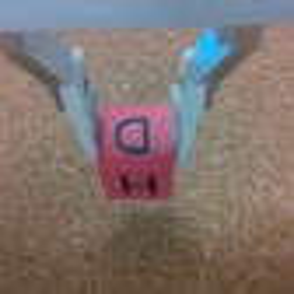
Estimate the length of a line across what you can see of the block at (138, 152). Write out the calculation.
True size: about 3.3 cm
Opposite edges: (99, 152), (173, 152)
Size in pixels = 173 - 99 = 74 px
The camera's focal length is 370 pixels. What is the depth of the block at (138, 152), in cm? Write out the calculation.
Distance = focal length * true size / size in pixels = 370 * 3.3 / 74 = 16.5 cm
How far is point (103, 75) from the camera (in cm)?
31.4
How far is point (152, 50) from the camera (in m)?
0.326
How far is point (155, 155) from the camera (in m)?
0.166
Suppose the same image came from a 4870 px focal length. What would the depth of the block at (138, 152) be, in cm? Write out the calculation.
Distance = focal length * true size / size in pixels = 4870 * 3.3 / 74 = 217.2 cm
